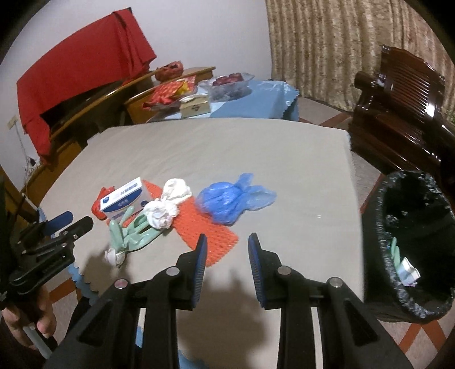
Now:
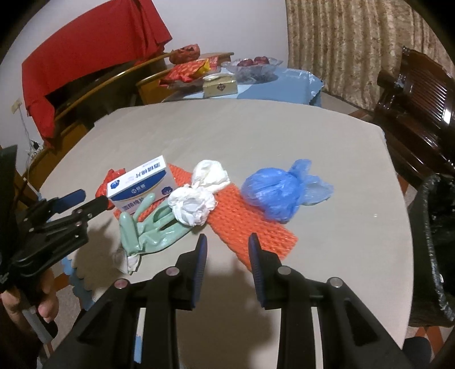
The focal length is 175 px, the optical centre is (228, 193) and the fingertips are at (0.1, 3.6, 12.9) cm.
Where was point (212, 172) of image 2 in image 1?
[177, 188]
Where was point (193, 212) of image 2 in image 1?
[158, 218]
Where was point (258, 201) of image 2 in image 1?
[206, 209]
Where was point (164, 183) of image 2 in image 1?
[141, 198]
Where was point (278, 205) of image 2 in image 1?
[220, 211]
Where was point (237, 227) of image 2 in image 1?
[192, 229]
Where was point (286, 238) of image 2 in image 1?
[228, 237]
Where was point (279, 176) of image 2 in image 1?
[224, 188]
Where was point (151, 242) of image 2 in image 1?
[133, 242]
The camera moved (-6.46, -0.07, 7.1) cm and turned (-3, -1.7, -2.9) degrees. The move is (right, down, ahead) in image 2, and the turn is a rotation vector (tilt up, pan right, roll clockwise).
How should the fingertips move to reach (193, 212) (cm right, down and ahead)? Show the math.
Match in image 1: (158, 218)
Lens distortion: too large to triangulate
Depth by eye: about 20.0 cm
Right of the camera = (x - centre x) * depth / focal length = (193 - 228) * 20.0 / 175 = -4.0 cm
Down from the camera = (y - centre y) * depth / focal length = (212 - 193) * 20.0 / 175 = 2.2 cm
Offset = (right, down, depth) - fingertips = (-4.0, 2.2, 20.0) - (0.1, 3.6, 12.9) = (-4.1, -1.4, 7.1) cm
Between the fingers? no
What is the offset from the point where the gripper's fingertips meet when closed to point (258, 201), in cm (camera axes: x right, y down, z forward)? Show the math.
Match in image 1: (206, 209)
Lens distortion: small
Without the rotation = (206, 209) rotated by (3, 1.7, 2.9) degrees = (211, 199)
Parallax in x = 211 - 258 = -47 px
Pixels from centre = 211 - 228 = -17 px
Depth = (focal length * move right - pixels from centre * move ahead) / parallax = (175 * (-6.46) - (-17) * 7.1) / (-47) = (-1130.5 - (-120.7)) / (-47) = -1009.8 / (-47) = 21.5 cm
Right of the camera = (x - centre x) * depth / focal length = (258 - 228) * 21.5 / 175 = 3.7 cm
Down from the camera = (y - centre y) * depth / focal length = (201 - 193) * 21.5 / 175 = 1.0 cm
Offset = (right, down, depth) - fingertips = (3.7, 1.0, 21.5) - (0.1, 3.6, 12.9) = (3.6, -2.6, 8.6) cm
Between the fingers? no
